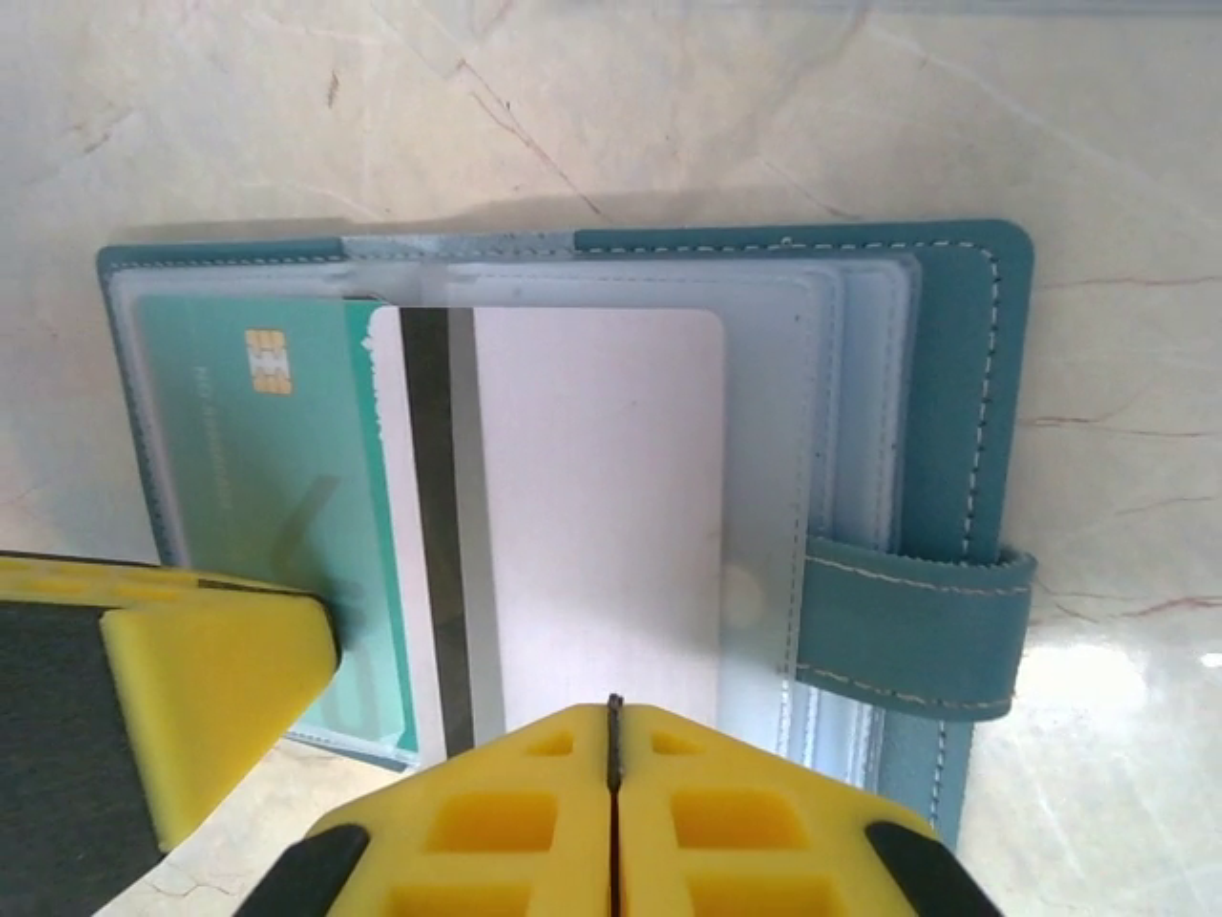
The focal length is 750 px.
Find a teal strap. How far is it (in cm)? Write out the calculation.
Location: (909, 635)
Edges: (802, 618), (1023, 640)
Size in pixels = √((1023 − 802)² + (640 − 618)²) = 222 px
True size ≈ 2.7 cm
Distance from the camera = focal length × true size ÷ size in pixels = 750 × 2.7 ÷ 222 = 9.1 cm
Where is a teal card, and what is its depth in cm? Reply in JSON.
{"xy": [270, 476], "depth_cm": 13.2}
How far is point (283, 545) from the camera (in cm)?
13.6
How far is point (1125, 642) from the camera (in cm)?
9.8
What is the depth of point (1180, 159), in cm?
8.2
